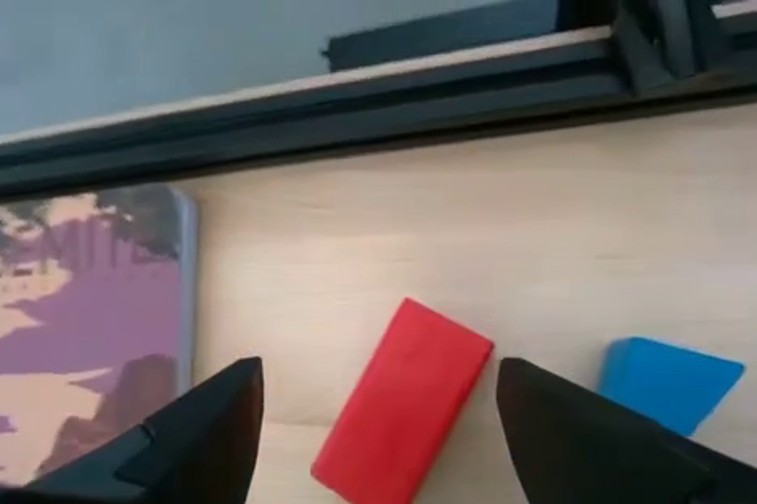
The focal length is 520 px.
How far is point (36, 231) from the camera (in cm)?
21.9
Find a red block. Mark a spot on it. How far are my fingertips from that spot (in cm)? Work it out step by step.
Where the fingertips would meet: at (384, 373), depth ≈ 10.9 cm
Red block: at (404, 408), depth ≈ 14.5 cm
Ahead = object depth - fingertip depth = 14.5 - 10.9 = 3.6 cm
Right of the fingertips ≈ 0.9 cm
Down from the fingertips ≈ 1.6 cm
Distance = √(ahead² + right² + down²) = √(3.6² + 0.9² + 1.6²) = 4.0 cm
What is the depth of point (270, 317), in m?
0.188
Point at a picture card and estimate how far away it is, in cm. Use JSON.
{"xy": [39, 328], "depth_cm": 21.1}
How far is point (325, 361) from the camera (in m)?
0.179
